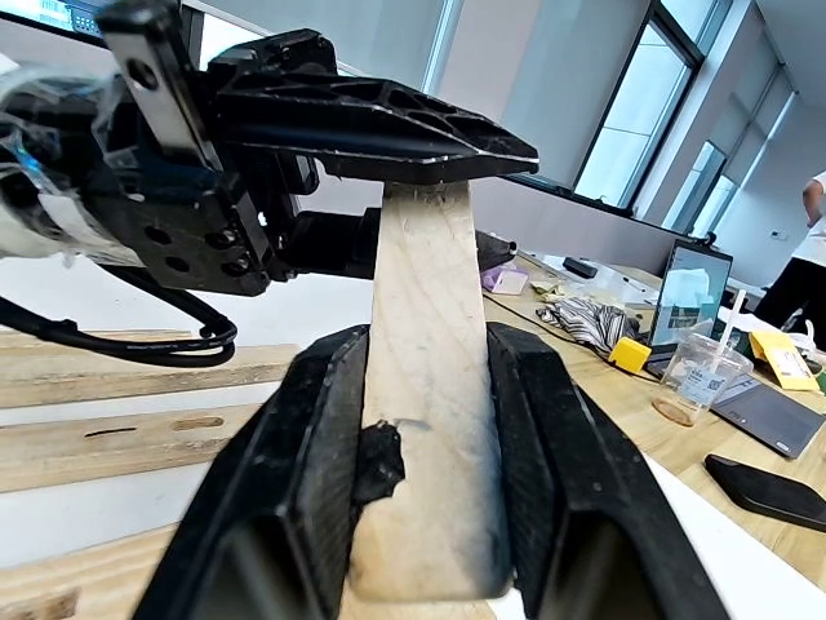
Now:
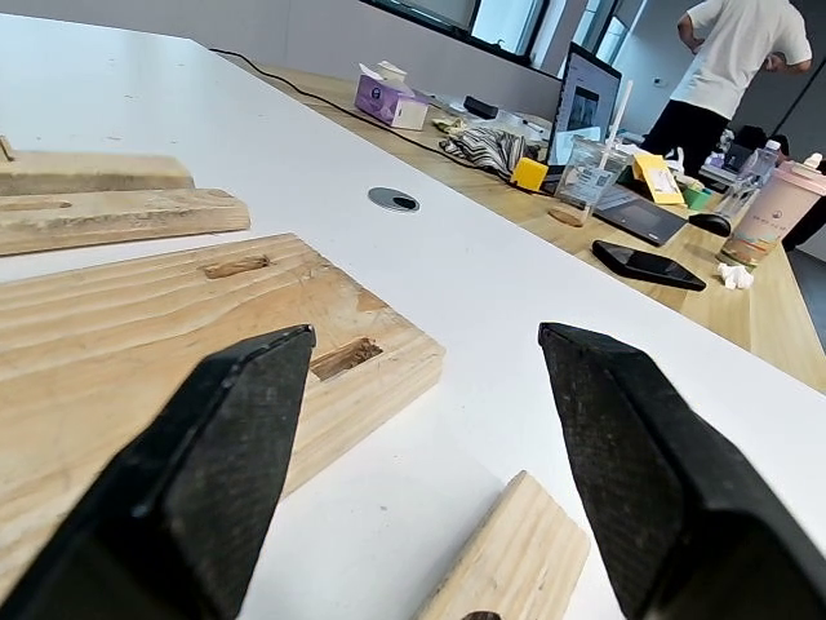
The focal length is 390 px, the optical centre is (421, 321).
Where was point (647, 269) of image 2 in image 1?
[775, 505]
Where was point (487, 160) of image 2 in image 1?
[584, 335]
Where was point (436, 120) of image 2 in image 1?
[535, 283]
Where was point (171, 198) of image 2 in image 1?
hidden
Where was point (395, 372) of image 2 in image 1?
out of view
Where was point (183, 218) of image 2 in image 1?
hidden
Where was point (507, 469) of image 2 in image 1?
out of view
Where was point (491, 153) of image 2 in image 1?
[588, 327]
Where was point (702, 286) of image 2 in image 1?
out of view
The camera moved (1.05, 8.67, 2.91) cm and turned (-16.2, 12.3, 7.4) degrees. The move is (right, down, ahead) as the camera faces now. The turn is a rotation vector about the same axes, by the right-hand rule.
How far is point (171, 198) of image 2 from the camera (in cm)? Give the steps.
Match in image 1: hidden, so can't triangulate
Estimated depth ≈ 27.2 cm
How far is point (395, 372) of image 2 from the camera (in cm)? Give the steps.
Match in image 1: out of view, so can't triangulate
Estimated depth ≈ 18.5 cm
